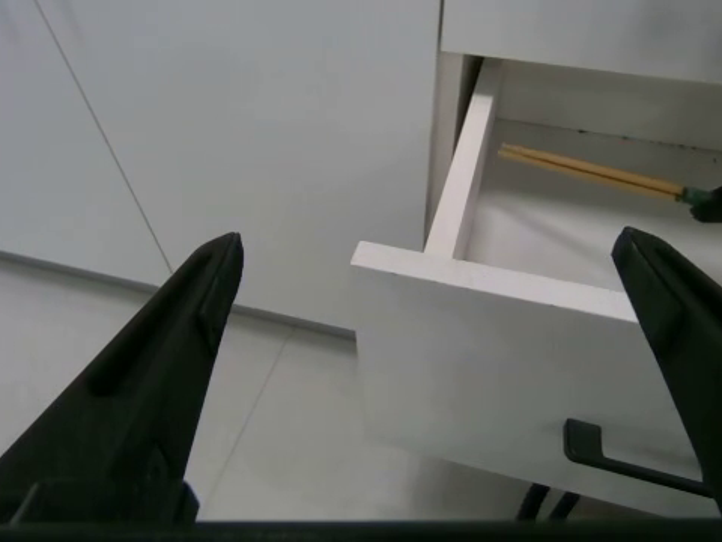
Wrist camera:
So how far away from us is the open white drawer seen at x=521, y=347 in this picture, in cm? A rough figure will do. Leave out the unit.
25
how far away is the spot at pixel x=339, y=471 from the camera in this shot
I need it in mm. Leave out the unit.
700
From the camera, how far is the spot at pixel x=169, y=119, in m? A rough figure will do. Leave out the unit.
0.52
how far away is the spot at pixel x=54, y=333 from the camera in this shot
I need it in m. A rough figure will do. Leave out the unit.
0.87
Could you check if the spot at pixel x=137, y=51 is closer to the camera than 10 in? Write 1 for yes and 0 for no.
0
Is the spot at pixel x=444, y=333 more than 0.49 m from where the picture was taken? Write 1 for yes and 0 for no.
0
